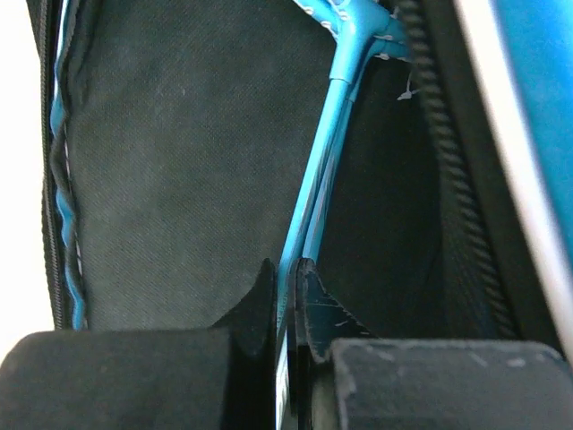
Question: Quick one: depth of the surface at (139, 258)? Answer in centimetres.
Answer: about 18.4 centimetres

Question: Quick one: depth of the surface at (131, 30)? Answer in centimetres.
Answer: about 17.4 centimetres

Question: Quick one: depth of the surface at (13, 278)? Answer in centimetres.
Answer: about 18.3 centimetres

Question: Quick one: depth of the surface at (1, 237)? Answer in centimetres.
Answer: about 18.0 centimetres

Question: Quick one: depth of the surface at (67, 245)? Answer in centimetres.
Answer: about 17.9 centimetres

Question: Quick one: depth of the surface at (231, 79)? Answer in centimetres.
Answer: about 18.6 centimetres

